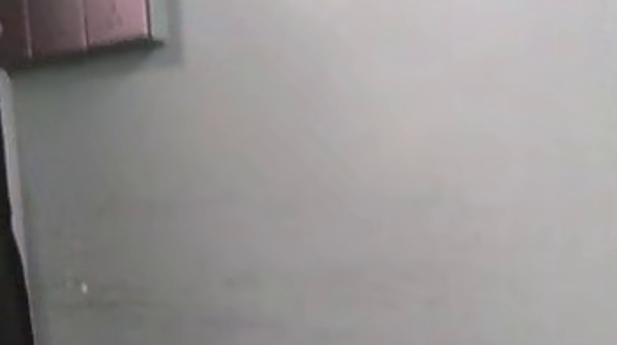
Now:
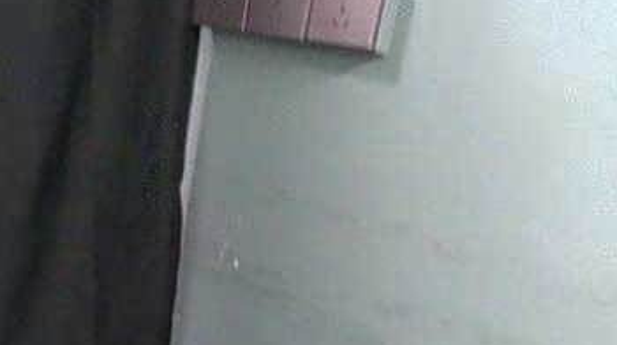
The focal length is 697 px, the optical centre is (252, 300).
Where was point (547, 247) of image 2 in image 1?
[357, 169]
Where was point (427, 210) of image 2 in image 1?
[243, 172]
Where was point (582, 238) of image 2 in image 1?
[384, 150]
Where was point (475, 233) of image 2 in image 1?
[291, 179]
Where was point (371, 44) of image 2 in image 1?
[147, 32]
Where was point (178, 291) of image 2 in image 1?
[37, 337]
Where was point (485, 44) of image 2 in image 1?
[248, 4]
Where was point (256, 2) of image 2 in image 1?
[36, 26]
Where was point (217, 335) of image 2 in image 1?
out of view
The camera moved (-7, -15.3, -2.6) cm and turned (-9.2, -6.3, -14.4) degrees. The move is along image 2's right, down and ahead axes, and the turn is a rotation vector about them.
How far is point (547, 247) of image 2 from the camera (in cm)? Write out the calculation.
In image 1: (357, 169)
Lens distortion: small
Without the rotation = (357, 169) rotated by (9.2, 6.3, 14.4) degrees = (489, 87)
Parallax in y = 87 - 247 = -160 px
Pixels from centre = 87 - 300 = -213 px
Depth = (focal length · move down - pixels from centre · move ahead) / parallax = (697 · (-15.3) - (-213) · (-2.6)) / (-160) = (-10664.1 - 553.8) / (-160) = -11217.9 / (-160) = 70.1 cm
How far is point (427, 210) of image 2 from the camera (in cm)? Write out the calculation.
In image 1: (243, 172)
Lens distortion: small
Without the rotation = (243, 172) rotated by (9.2, 6.3, 14.4) degrees = (369, 63)
Parallax in y = 63 - 210 = -147 px
Pixels from centre = 63 - 300 = -237 px
Depth = (focal length · move down - pixels from centre · move ahead) / parallax = (697 · (-15.3) - (-237) · (-2.6)) / (-147) = (-10664.1 - 616.2) / (-147) = -11280.3 / (-147) = 76.7 cm
